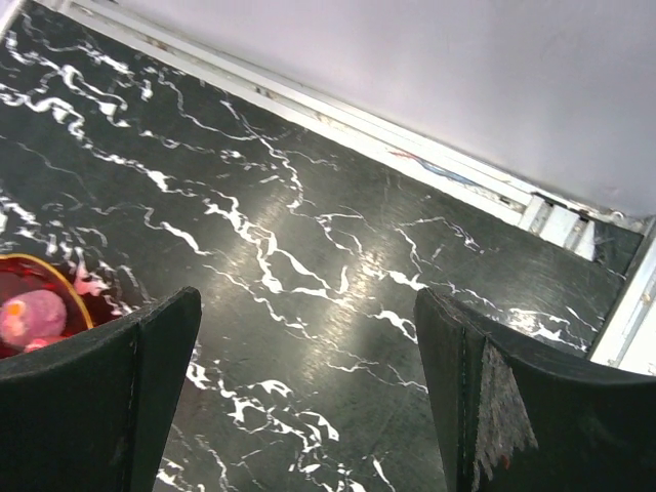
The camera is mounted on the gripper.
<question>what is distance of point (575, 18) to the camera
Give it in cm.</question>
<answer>about 18.0 cm</answer>
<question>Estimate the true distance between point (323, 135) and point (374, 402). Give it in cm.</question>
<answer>about 23.8 cm</answer>
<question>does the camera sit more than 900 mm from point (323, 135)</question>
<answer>no</answer>
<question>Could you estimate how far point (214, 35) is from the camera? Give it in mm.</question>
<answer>about 411 mm</answer>
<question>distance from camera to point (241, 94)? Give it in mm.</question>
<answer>about 405 mm</answer>
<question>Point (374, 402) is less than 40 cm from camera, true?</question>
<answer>yes</answer>
